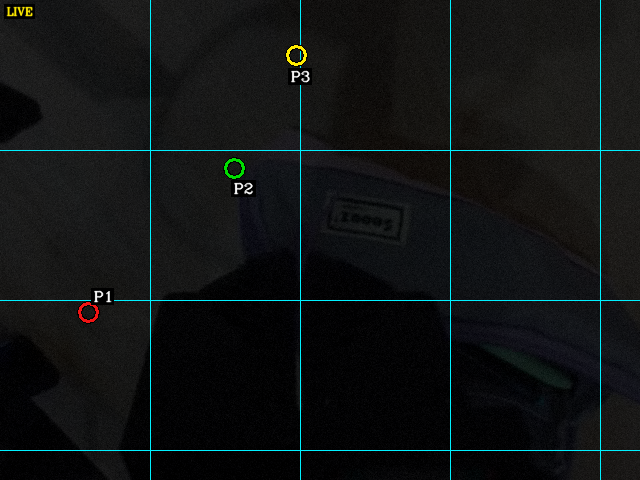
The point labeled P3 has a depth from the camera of twenty-five centimetres.
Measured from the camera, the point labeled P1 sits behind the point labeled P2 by five centimetres.
